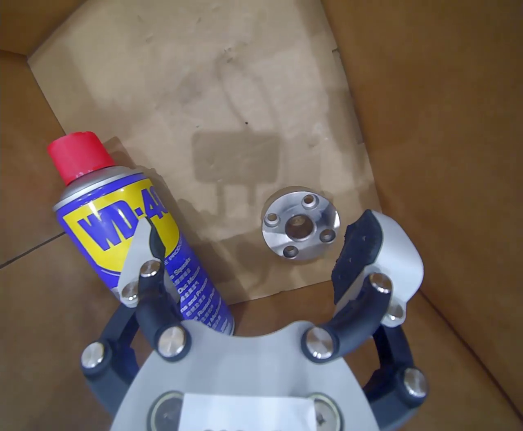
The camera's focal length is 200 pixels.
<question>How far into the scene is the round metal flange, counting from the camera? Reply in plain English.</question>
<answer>The round metal flange sits about 149 mm away.</answer>
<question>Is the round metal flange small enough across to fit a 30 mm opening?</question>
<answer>No</answer>
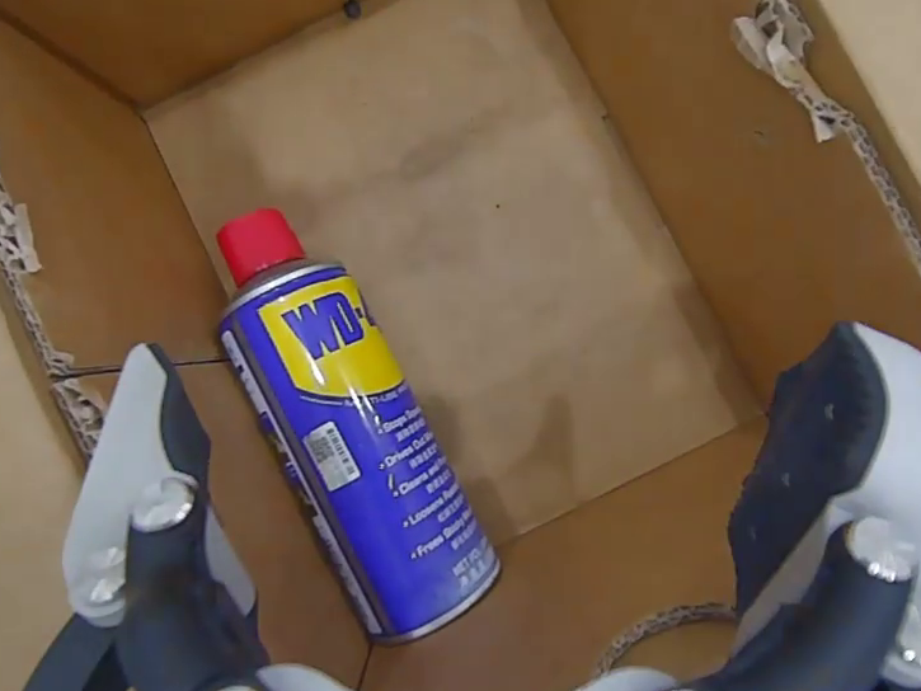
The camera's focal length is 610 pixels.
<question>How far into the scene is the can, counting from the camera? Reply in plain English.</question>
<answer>The can sits about 248 mm away.</answer>
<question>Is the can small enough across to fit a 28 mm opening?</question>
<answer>No</answer>
